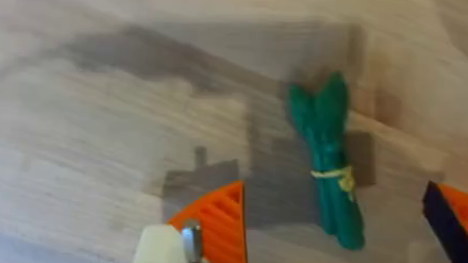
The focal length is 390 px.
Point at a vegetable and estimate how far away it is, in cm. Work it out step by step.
Pixel: (328, 157)
Edge pixels: (316, 91), (332, 234)
Apparent size = sqrt((332 - 316)**2 + (234 - 91)**2) = 144 px
True size ~ 8.5 cm
Depth = focal length * true size / apparent size = 390 * 8.5 / 144 = 23.0 cm
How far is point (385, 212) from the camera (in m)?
0.255
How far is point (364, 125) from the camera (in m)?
0.240
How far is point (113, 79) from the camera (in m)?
0.218
